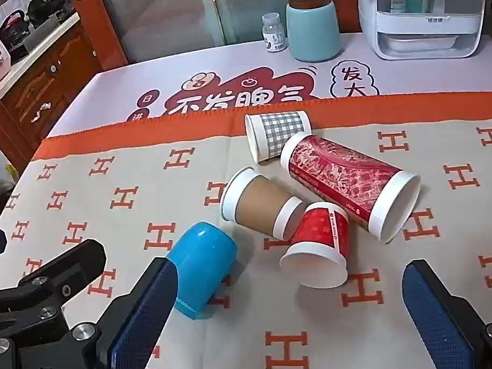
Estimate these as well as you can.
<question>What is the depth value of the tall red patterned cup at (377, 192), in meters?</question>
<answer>0.348 m.</answer>
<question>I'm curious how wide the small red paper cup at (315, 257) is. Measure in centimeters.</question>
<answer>6.0 cm.</answer>
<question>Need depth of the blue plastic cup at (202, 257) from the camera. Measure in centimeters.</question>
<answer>35.4 cm.</answer>
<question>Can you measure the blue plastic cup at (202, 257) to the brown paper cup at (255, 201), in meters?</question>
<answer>0.091 m.</answer>
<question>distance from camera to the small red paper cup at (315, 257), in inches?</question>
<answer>13.4 in.</answer>
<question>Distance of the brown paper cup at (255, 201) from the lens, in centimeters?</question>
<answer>38.9 cm.</answer>
